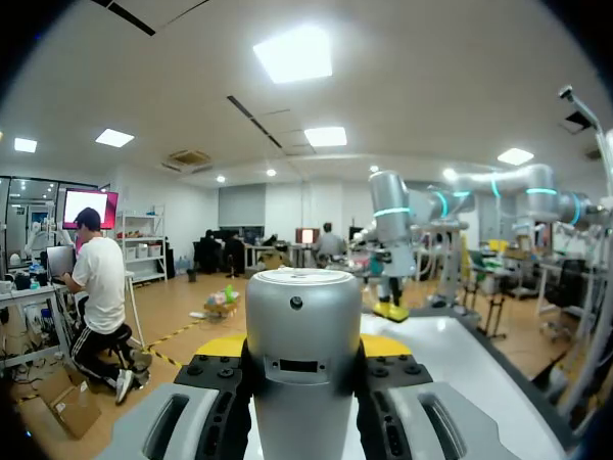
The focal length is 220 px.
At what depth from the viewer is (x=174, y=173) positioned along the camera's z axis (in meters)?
4.38

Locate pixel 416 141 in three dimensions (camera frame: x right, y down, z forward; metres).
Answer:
(1.803, -1.488, 3.044)

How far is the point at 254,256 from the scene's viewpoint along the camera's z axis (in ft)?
17.69

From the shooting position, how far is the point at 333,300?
7.6 cm

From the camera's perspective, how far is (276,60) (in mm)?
1468

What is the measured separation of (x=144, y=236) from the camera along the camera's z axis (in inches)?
145.31

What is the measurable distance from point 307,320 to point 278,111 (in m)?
2.91

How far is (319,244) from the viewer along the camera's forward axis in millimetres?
4241

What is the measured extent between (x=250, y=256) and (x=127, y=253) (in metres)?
3.11

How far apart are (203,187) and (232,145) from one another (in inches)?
104.52

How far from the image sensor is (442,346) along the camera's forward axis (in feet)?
1.48

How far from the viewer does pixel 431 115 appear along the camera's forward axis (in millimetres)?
2204

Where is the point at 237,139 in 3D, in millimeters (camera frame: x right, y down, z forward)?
(-1136, -1511, 3246)

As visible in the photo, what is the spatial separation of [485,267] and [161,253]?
19.232ft

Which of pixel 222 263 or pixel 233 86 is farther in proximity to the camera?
pixel 222 263

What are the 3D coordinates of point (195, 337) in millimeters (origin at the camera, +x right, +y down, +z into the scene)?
(-1156, 1100, 1829)

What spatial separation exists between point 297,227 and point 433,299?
367.5cm

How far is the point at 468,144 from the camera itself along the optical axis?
2.67 m

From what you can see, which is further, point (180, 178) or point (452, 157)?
point (180, 178)

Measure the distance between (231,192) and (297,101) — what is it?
4.00 metres

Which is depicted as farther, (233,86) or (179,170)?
(179,170)

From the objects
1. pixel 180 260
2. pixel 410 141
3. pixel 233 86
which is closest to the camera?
pixel 233 86

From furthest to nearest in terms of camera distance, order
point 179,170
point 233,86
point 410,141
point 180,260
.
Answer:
point 180,260, point 179,170, point 410,141, point 233,86
